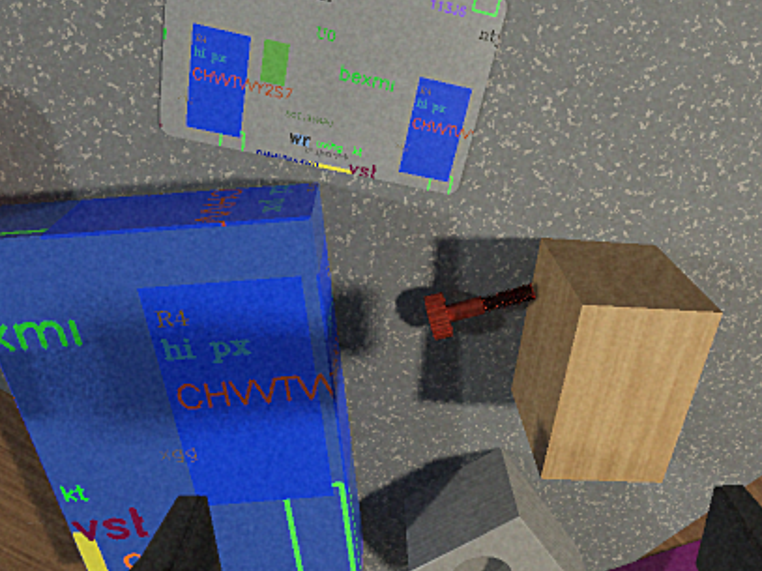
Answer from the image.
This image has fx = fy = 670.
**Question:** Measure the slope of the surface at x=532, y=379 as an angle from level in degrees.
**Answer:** 90

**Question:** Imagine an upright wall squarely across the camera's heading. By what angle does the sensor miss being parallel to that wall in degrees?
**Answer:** 65

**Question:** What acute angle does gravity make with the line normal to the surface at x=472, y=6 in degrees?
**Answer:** 0

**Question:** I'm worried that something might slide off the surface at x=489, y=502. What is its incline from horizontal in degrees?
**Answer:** 90

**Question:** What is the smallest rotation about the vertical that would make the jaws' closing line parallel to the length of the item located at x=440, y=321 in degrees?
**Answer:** 14

